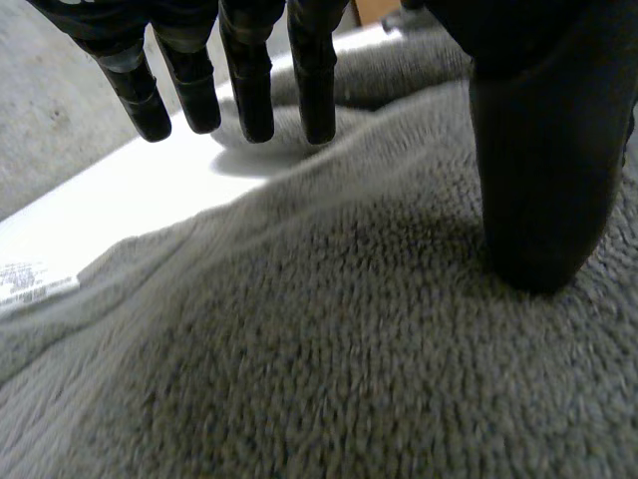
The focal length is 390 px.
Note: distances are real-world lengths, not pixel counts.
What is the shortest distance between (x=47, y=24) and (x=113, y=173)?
9.35 inches

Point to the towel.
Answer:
(349,349)

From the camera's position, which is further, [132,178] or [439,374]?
[132,178]

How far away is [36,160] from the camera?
1.654 ft

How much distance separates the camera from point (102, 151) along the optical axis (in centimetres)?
57.4

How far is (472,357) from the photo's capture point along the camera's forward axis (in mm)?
86

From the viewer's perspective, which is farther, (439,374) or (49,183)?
(49,183)

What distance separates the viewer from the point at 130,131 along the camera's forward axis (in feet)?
2.00

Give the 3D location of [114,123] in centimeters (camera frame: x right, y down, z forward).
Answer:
(-31.3, -18.2, 59.0)

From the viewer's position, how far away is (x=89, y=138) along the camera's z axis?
0.56 m

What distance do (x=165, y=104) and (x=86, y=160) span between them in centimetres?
17.7

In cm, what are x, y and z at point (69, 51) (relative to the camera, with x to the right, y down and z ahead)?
(-34.7, -26.5, 53.7)

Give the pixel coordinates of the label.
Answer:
(30, 279)

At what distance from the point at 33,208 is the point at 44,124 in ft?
0.40

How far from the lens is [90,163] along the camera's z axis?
55.8cm

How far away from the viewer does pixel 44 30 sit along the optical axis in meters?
0.51

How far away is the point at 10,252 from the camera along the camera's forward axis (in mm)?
361

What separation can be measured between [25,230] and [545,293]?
1.579ft
